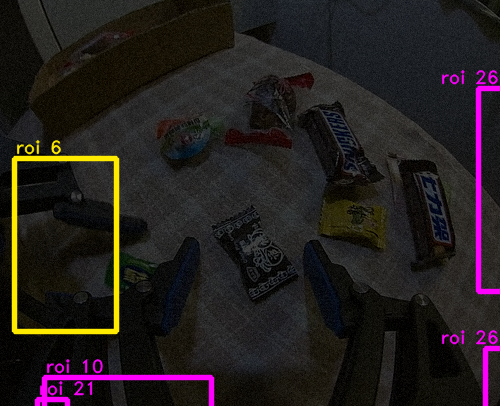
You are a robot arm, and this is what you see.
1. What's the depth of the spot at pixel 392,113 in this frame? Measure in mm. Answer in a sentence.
It's about 178 mm away.
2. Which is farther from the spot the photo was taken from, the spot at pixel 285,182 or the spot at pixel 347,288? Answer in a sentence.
The spot at pixel 285,182 is more distant.
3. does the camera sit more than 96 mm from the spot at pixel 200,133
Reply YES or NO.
YES.
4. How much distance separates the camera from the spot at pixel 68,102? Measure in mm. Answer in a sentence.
It's roughly 151 mm from the lens.
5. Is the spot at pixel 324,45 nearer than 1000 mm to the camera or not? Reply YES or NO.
YES.
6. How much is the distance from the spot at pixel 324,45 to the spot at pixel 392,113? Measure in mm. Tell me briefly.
Around 516 mm, point to point.
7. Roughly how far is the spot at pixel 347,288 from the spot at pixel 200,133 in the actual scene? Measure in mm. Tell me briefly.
Straight line: 132 mm.
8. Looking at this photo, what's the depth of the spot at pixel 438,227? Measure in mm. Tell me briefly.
106 mm from the camera.
